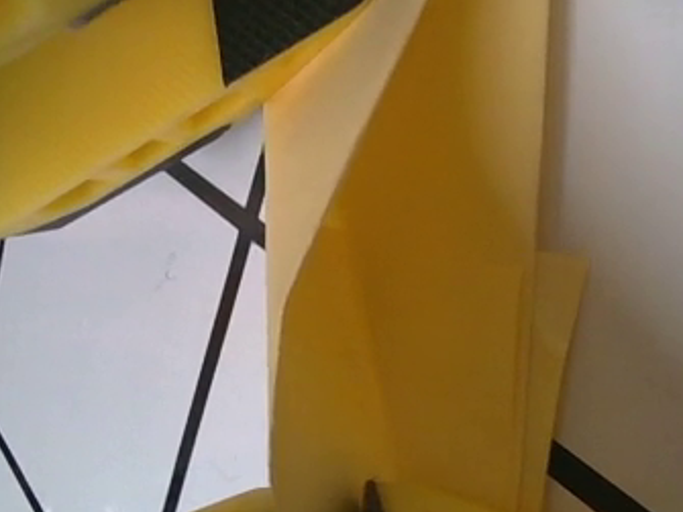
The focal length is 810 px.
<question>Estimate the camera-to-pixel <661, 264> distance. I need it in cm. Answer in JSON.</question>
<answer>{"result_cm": 8.2}</answer>
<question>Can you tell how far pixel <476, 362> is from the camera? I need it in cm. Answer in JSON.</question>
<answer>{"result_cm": 9.5}</answer>
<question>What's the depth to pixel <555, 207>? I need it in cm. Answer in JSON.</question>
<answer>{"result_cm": 9.0}</answer>
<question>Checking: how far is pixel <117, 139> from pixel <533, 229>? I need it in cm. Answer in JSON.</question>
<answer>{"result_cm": 5.1}</answer>
